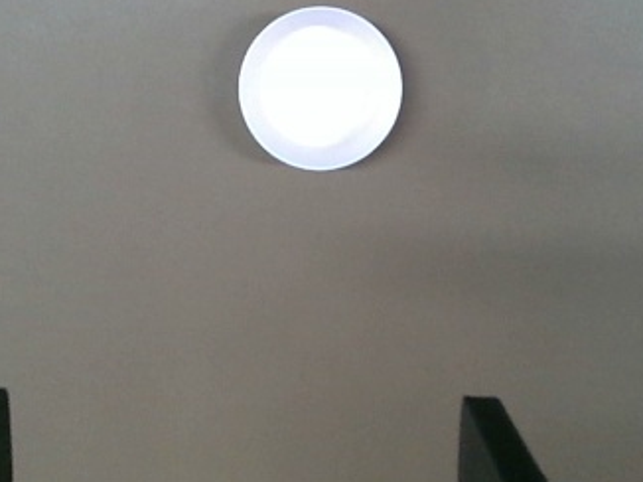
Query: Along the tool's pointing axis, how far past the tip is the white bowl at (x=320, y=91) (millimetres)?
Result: It's 442 millimeters.
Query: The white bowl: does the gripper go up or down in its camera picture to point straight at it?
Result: Head up to aim at the white bowl.
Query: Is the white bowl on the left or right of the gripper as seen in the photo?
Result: Right.
